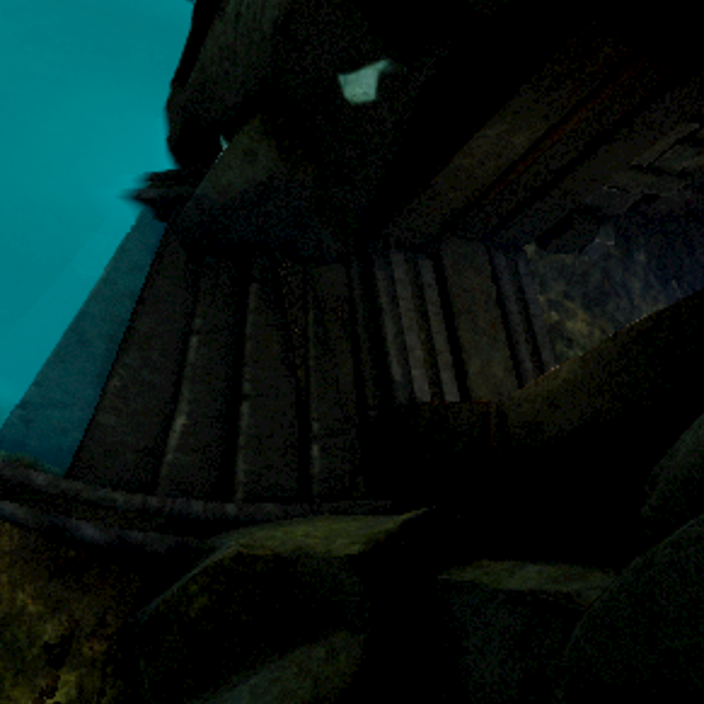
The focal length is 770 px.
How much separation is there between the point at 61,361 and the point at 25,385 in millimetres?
445

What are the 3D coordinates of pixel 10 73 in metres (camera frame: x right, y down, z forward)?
(-4.25, -3.46, 9.23)

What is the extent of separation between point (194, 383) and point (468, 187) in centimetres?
312

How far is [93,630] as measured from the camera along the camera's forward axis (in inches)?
233

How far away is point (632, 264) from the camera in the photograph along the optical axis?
9.55 meters

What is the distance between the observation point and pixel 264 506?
258 inches

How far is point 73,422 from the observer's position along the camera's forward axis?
722 cm

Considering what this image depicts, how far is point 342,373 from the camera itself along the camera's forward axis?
755cm

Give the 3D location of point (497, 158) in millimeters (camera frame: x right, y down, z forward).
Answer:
(1186, -1619, 6699)

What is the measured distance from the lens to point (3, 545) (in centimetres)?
614

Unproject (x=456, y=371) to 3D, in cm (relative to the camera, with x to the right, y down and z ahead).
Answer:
(97, 19, 760)

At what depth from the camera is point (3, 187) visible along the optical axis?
852 cm

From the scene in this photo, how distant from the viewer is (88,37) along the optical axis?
10.1 metres

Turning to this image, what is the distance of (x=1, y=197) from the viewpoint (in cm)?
845
